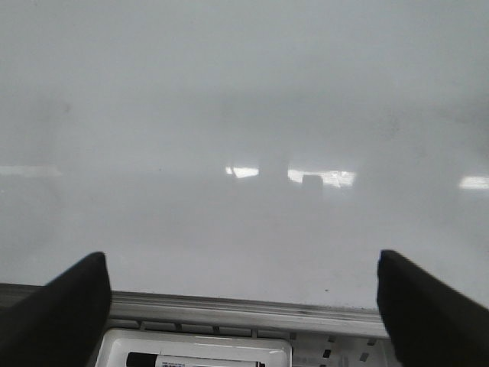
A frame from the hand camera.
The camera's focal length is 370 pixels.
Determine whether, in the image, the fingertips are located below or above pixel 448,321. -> Above.
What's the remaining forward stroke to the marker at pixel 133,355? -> 20.9 cm.
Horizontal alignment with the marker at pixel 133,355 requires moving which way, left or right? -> Left.
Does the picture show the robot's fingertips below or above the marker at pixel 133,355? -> Above.
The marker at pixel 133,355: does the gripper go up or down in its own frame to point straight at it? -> Down.
